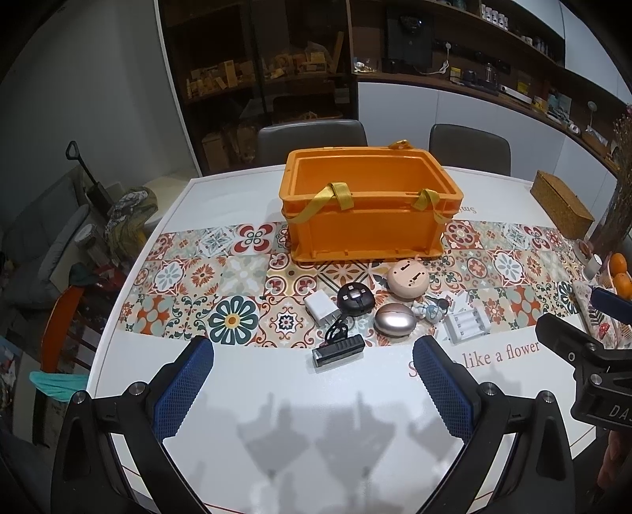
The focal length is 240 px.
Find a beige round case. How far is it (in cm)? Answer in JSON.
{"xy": [407, 277], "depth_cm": 36.6}
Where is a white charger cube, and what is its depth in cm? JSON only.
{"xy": [322, 308], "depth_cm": 35.8}
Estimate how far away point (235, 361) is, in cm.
33.5
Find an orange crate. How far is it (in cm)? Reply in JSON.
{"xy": [367, 221], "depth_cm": 37.0}
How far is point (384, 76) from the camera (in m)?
0.785
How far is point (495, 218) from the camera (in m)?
0.499
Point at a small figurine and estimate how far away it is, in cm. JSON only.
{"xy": [428, 310], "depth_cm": 33.5}
